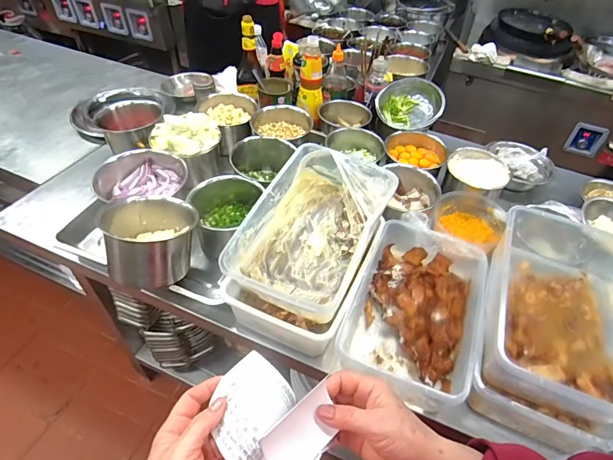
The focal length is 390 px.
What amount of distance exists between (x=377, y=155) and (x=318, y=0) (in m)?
1.346

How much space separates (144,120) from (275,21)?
922mm

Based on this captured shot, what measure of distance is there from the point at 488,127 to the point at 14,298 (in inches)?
84.41

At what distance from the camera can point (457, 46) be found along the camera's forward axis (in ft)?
5.393

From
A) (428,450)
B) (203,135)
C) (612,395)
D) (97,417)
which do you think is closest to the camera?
(428,450)

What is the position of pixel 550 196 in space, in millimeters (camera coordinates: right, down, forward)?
(670, -91, 1005)

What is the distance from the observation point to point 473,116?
1.805 metres

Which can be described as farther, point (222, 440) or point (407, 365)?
point (407, 365)

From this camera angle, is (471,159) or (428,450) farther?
(471,159)

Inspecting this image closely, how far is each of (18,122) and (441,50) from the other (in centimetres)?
150.5

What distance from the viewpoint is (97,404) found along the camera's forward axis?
1335 mm

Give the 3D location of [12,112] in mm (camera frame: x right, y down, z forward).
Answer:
(-837, -340, 1164)

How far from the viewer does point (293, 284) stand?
70.2 centimetres

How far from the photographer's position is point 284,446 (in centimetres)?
35.4

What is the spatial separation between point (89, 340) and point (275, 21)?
1.448 m

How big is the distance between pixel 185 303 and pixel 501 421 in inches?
22.23

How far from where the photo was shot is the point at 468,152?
941 millimetres

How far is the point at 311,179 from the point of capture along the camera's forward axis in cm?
80.1

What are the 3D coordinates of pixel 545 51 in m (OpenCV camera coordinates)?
(1.108, -0.825, 1.661)

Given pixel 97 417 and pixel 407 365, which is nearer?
pixel 407 365

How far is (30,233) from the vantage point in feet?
2.883

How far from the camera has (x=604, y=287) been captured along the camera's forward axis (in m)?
0.663

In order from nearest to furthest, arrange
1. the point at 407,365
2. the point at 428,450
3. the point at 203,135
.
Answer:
the point at 428,450 < the point at 407,365 < the point at 203,135
